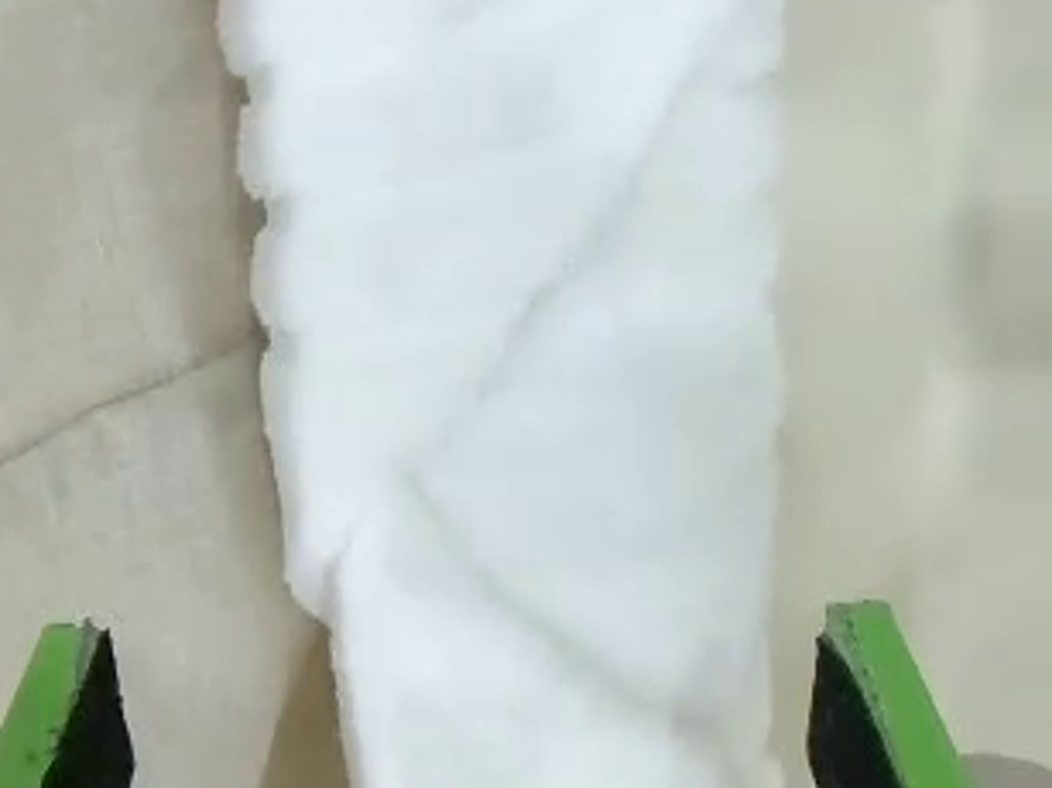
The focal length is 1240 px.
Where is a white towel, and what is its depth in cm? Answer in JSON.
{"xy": [522, 351], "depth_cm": 17.5}
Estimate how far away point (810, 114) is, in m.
0.216
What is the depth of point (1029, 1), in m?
0.198
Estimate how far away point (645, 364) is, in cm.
17.7
